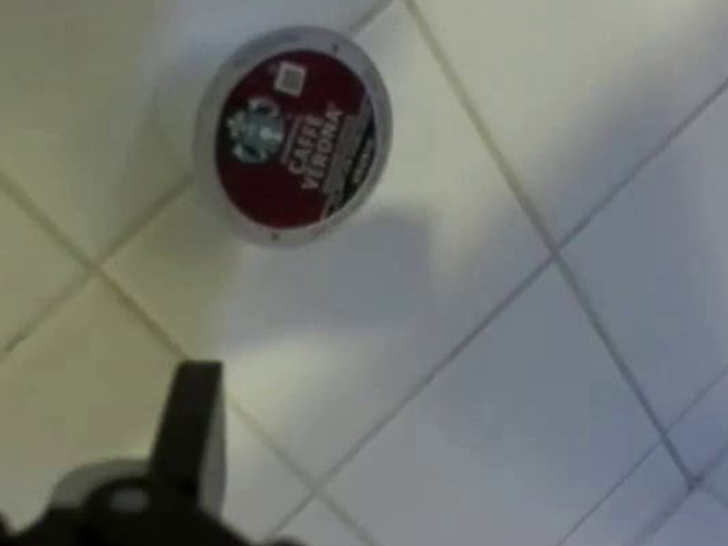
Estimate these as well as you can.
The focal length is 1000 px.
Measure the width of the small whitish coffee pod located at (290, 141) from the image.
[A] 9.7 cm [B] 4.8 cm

B

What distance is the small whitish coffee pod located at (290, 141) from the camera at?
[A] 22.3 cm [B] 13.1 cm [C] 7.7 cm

A

